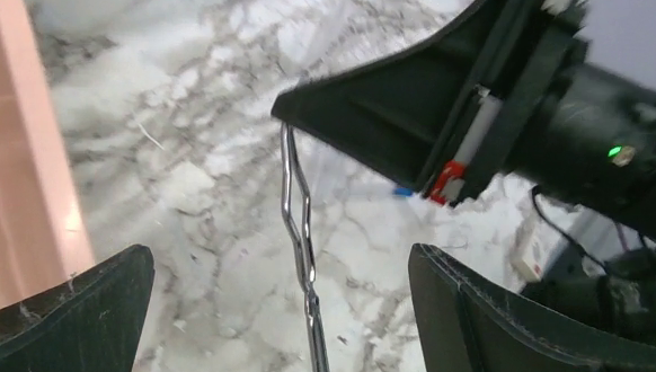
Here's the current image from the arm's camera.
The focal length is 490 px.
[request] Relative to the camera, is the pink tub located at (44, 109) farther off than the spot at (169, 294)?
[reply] No.
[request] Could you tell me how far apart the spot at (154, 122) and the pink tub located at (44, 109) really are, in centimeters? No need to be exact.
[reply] 18 cm.
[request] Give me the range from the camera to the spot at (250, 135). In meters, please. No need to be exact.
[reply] 0.40 m.
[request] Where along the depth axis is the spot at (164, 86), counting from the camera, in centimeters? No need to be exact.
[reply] 37 cm.
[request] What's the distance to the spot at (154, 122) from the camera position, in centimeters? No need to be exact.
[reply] 35 cm.
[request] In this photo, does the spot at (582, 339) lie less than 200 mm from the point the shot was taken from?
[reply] Yes.
